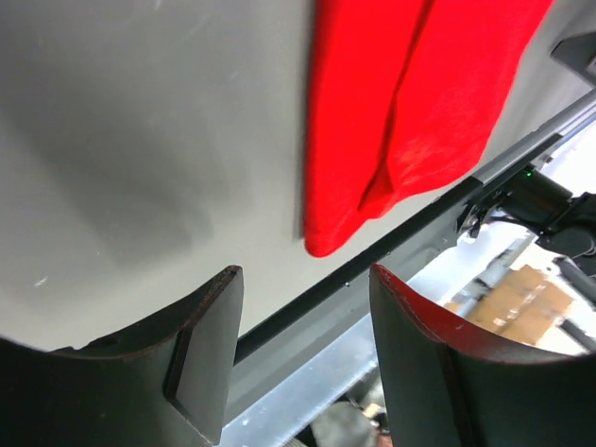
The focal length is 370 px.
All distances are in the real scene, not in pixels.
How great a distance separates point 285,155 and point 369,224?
0.130 meters

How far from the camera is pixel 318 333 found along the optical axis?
0.352m

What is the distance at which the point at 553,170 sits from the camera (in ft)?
2.216

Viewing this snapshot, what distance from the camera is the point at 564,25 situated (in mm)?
252

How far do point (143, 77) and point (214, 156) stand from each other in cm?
3.9

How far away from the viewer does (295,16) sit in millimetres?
112

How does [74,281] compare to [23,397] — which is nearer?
[23,397]

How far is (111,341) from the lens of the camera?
0.242 feet

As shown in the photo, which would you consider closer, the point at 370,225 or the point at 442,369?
the point at 442,369

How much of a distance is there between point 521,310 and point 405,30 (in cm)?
248.0

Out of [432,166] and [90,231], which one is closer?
[90,231]

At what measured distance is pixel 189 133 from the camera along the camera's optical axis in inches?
4.57

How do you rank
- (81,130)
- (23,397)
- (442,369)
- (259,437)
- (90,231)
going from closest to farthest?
1. (23,397)
2. (442,369)
3. (81,130)
4. (90,231)
5. (259,437)

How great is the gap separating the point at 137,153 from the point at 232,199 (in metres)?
0.048

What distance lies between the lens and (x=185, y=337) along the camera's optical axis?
8.2 centimetres

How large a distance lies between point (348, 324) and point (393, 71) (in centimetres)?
30.4

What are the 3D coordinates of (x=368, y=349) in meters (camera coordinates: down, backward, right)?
(0.210, -0.614, 0.119)

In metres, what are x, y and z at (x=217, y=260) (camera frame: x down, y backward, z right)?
(0.017, -0.174, -0.038)

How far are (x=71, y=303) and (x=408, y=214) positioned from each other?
251 mm

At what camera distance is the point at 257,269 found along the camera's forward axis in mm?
205

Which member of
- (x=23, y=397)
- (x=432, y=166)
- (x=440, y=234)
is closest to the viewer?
(x=23, y=397)

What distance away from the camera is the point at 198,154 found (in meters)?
0.124

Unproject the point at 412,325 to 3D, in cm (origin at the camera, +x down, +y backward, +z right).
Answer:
(2.4, -8.6, 2.7)
